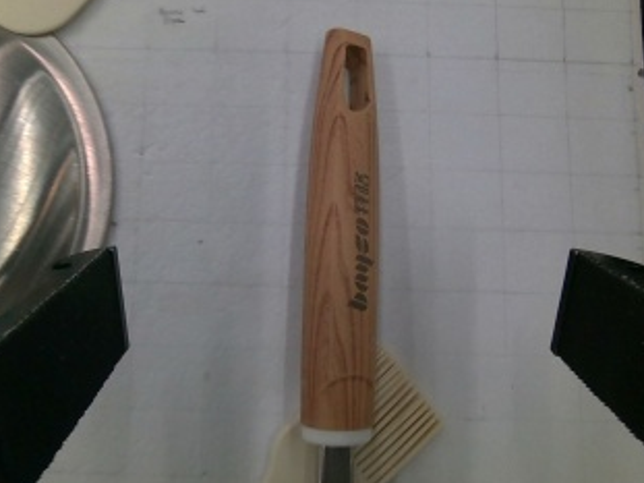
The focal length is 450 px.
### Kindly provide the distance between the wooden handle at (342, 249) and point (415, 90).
0.065 m.

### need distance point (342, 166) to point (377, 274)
0.032 m.

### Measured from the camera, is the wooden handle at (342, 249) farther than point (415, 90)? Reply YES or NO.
NO.

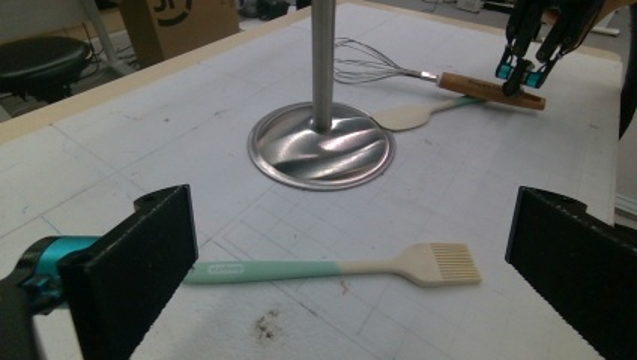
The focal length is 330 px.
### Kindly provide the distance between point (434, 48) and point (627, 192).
1.149 m.

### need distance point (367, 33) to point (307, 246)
0.454 m.

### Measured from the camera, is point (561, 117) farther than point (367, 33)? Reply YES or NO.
NO.

